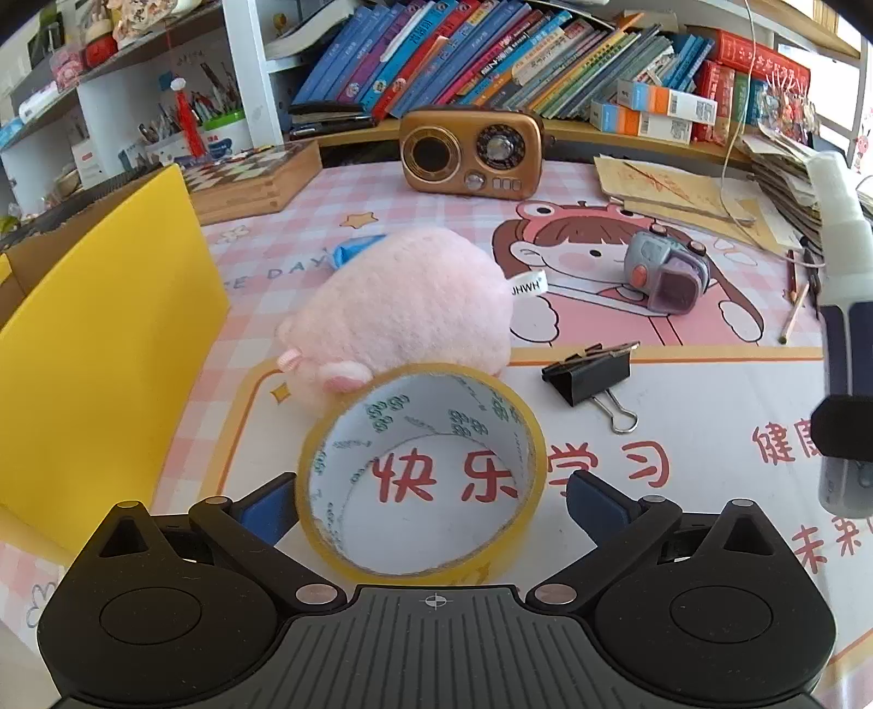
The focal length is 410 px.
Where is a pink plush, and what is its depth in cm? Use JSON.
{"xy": [423, 296], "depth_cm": 15.7}
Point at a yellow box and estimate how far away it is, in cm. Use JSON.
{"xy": [113, 304], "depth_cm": 14.7}
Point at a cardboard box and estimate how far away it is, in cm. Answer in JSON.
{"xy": [634, 94], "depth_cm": 38.8}
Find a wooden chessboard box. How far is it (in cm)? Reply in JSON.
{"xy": [256, 185], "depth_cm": 36.6}
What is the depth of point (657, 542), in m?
0.073
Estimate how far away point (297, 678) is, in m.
0.040
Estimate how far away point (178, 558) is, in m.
0.061
